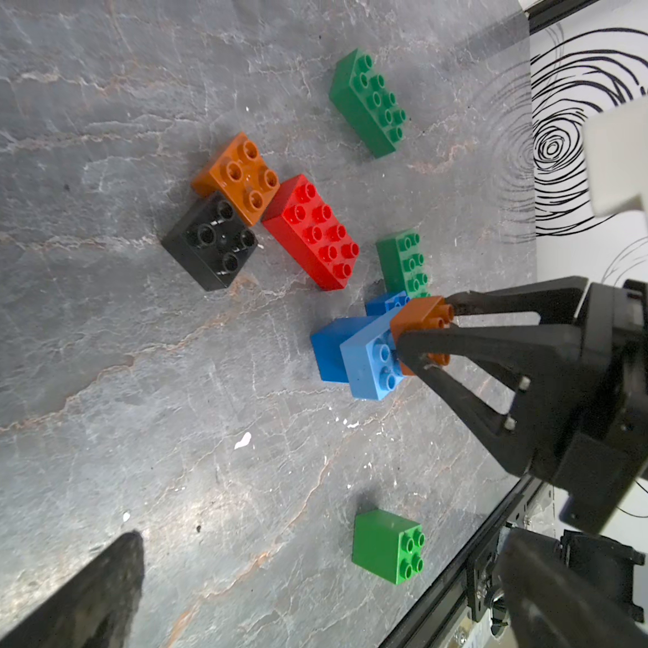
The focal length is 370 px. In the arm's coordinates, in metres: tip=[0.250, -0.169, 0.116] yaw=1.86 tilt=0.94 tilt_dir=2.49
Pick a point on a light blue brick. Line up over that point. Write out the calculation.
Light blue brick: pixel (368, 361)
Spot straight below the gripper: (143, 461)
Gap right in the image ≈ 0.095 m
Gap up in the image ≈ 0.041 m
Image right, in the arm's axes = (cos(yaw), sin(yaw)) = (cos(1.86), sin(1.86)) = (-0.285, 0.958)
Image up, in the arm's axes = (-sin(yaw), cos(yaw)) = (-0.958, -0.285)
Move = gap right · image right + gap up · image up = 0.095 · (-0.285, 0.958) + 0.041 · (-0.958, -0.285) = (-0.066, 0.079) m
New position = tip + move = (0.250, -0.169) + (-0.066, 0.079) = (0.184, -0.090) m
Distance to move = √((-0.066)² + 0.079²) = 0.103 m
Already lined up (within 0.02 m)? 0.103 ≥ 0.02, so no
